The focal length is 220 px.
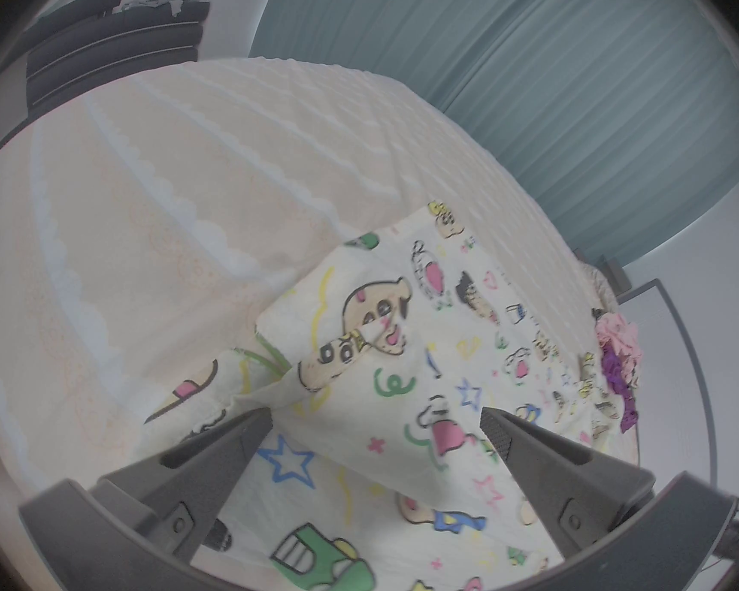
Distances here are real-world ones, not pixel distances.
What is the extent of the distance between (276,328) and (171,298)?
0.178ft

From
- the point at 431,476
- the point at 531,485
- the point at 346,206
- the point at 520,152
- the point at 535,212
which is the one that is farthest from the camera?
the point at 520,152

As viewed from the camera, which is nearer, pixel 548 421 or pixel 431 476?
pixel 431 476

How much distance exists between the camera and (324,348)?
0.100 meters

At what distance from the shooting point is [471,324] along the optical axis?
0.588ft

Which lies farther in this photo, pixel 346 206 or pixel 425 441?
pixel 346 206

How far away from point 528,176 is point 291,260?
1590 millimetres

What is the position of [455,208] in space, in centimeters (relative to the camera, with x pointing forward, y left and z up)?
(28.8, -11.8, 12.1)

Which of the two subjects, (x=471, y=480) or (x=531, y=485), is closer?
(x=531, y=485)

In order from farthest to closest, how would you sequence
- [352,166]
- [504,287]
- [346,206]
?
[504,287] → [352,166] → [346,206]

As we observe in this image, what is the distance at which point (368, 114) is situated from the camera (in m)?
0.324

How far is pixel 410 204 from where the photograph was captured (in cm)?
22.4

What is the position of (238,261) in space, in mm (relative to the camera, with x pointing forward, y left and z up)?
(111, 71, 19)

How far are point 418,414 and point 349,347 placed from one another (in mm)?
52

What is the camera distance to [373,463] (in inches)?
3.20

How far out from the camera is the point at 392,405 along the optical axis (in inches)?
4.02

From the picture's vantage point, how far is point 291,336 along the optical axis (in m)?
0.098

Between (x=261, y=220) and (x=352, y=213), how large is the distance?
0.237ft

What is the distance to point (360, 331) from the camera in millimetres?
115

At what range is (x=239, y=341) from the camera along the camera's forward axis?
93mm

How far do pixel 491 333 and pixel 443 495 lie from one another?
0.146 meters

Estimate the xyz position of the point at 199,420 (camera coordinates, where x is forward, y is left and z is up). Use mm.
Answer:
(64, 64, -46)

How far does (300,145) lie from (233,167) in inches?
3.11
